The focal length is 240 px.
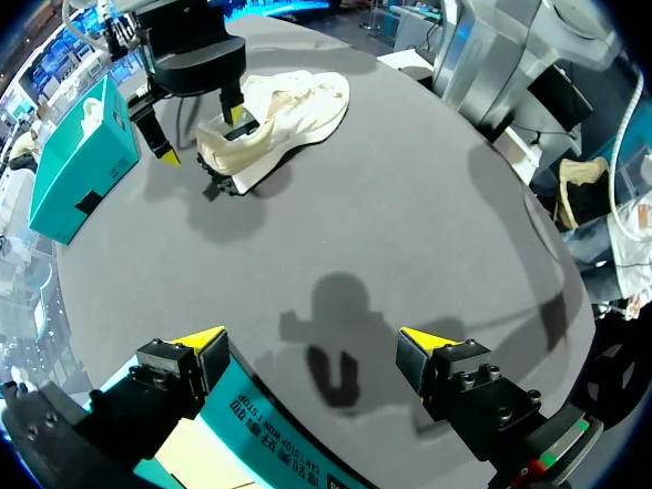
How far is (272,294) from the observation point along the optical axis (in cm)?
29.4

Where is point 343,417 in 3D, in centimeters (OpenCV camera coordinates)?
(2.3, 22.7, 24.7)

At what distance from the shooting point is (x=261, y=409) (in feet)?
0.699

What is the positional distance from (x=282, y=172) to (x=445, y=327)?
331 millimetres

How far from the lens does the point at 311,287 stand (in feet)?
0.975

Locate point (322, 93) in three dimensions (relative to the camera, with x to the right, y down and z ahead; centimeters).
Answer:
(-0.6, -23.8, 31.6)

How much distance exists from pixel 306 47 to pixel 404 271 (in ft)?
2.016

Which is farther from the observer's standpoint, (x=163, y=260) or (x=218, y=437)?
(x=163, y=260)

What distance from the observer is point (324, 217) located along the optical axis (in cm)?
32.5

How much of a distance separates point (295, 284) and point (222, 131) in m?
0.239

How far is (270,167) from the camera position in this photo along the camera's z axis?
0.337 metres

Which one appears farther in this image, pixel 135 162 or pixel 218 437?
pixel 135 162

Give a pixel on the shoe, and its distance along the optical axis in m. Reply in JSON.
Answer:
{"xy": [282, 105], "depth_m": 0.268}

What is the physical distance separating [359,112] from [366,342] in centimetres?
38.6

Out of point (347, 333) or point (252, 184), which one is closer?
point (347, 333)

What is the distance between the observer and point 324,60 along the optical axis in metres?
0.444

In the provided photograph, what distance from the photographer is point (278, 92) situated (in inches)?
9.86

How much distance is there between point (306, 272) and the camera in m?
0.303
